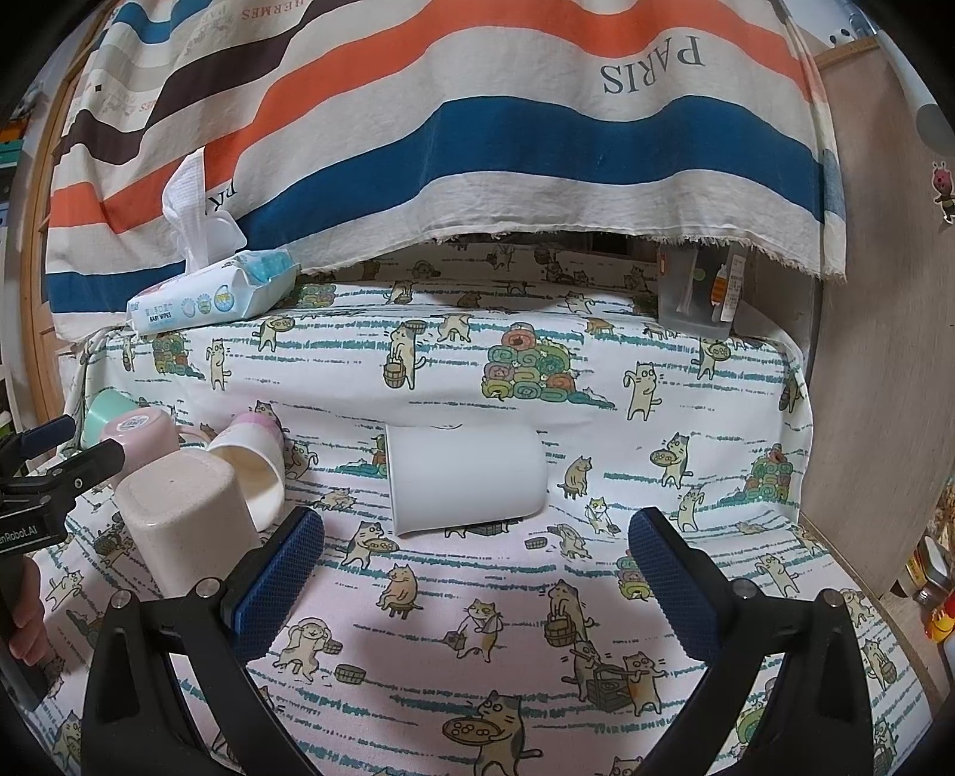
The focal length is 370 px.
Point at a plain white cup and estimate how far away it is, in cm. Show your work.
Pixel: (459, 475)
Edge pixels: (463, 425), (471, 524)
Size in pixels = √((471 - 463)² + (524 - 425)²) = 99 px
Real size ≈ 7.0 cm
Distance from the camera = focal length · real size / size in pixels = 370 · 7.0 / 99 = 26.2 cm
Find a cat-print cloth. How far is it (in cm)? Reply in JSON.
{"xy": [522, 647], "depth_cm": 16.9}
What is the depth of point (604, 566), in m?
0.233
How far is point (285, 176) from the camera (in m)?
0.300
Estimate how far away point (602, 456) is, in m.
0.314
